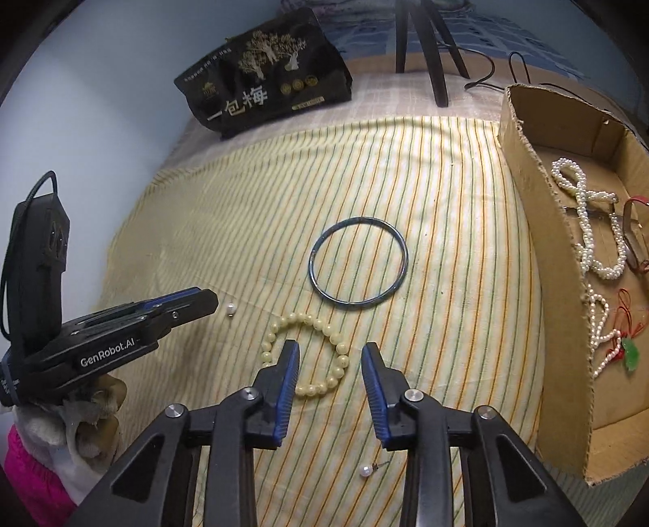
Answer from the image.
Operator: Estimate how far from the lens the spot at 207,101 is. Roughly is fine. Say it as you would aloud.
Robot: Twenty-eight centimetres
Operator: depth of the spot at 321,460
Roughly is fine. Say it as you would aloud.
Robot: Thirteen centimetres
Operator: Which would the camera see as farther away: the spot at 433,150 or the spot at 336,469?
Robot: The spot at 433,150
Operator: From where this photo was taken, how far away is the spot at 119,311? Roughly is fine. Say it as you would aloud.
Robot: Fourteen centimetres
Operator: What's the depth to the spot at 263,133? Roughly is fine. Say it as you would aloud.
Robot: Thirty centimetres
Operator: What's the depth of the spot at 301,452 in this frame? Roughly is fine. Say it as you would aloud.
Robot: Fourteen centimetres
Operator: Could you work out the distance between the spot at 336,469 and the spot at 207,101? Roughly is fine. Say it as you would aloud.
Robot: Forty-six centimetres
